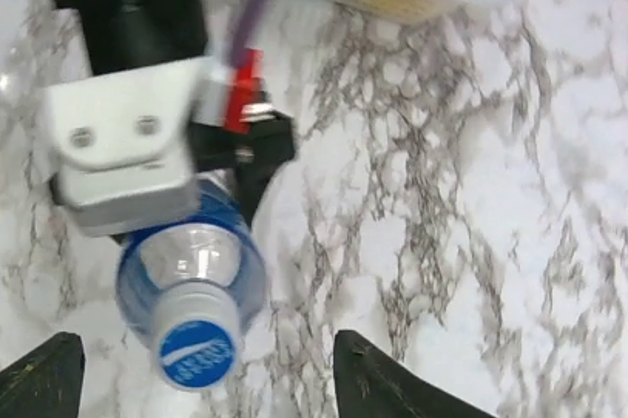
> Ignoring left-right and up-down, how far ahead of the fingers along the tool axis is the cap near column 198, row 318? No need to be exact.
Around 0.03 m
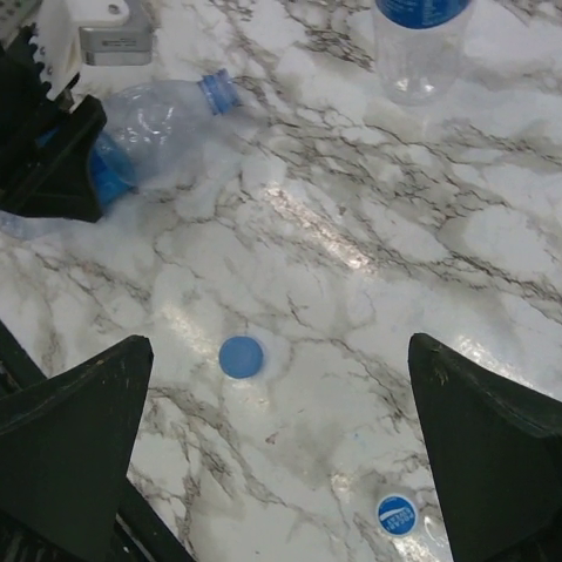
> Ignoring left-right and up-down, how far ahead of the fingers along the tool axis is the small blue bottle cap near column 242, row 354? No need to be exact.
Around 0.11 m
